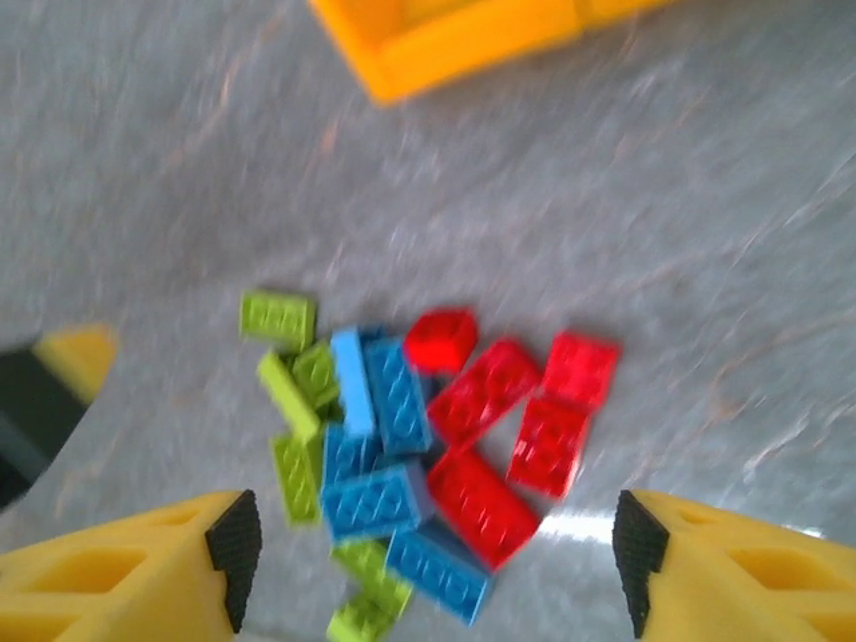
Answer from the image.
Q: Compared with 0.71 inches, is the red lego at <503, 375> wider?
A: yes
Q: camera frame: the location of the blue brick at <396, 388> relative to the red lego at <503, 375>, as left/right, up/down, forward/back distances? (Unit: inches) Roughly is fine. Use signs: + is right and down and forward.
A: (-2, 0, 1)
